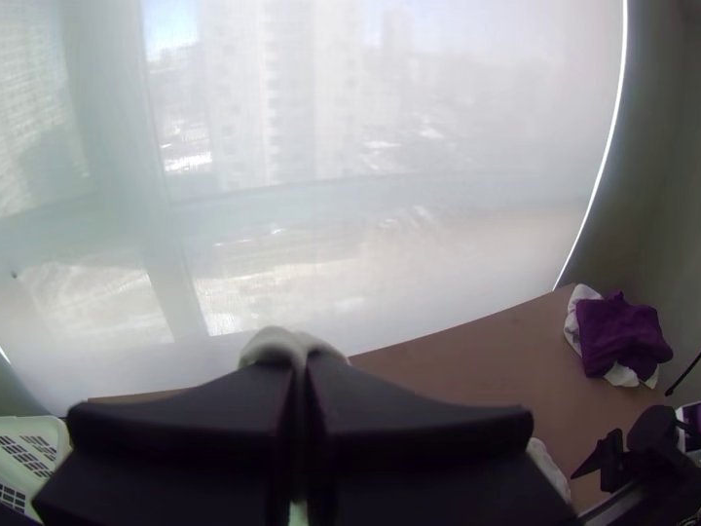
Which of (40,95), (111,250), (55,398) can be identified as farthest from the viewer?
(55,398)

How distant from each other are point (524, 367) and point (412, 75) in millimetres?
604

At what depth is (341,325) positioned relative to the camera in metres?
0.86

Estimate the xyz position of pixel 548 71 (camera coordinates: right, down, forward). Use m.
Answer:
(0.517, -0.468, 0.631)

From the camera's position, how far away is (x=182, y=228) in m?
0.57

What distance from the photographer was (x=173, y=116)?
45.3cm

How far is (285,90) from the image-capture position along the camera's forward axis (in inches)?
19.69

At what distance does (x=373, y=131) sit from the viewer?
1.963 feet

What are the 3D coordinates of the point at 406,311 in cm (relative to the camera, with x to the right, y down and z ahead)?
(15.7, 13.2, 91.9)

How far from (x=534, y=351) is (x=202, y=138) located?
0.77m

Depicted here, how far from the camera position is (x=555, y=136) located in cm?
75.5

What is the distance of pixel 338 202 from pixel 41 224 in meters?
0.60

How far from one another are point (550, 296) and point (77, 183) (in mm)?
1086

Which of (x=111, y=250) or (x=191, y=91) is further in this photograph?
(x=111, y=250)

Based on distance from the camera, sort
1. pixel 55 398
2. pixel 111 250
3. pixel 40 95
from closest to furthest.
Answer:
pixel 40 95, pixel 111 250, pixel 55 398

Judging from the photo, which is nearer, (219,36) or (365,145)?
(219,36)

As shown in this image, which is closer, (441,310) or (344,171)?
(344,171)

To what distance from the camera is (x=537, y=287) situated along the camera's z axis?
1.11 metres

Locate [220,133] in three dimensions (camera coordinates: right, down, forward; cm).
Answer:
(-21.0, -21.9, 50.2)

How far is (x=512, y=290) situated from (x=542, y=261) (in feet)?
0.49

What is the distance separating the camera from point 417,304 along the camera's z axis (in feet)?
3.01

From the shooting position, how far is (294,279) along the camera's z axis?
725 mm

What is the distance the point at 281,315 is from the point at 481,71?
713 mm
